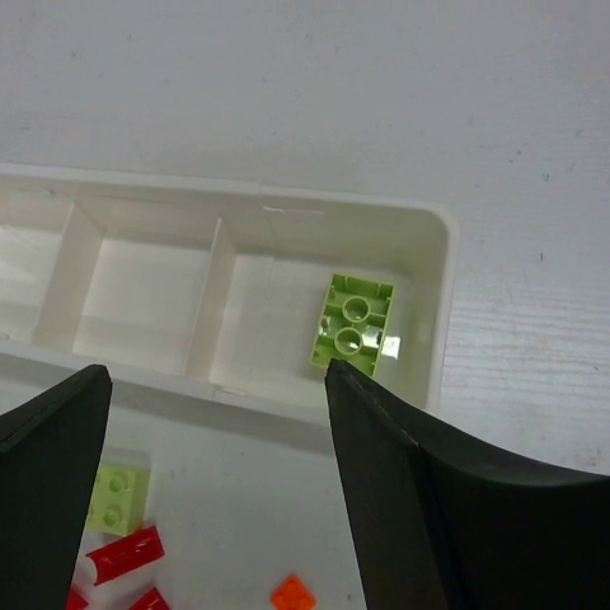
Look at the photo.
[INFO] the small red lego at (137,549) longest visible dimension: 33 millimeters
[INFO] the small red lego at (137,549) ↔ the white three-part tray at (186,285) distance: 141 millimeters
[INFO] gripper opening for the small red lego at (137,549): 15 millimeters
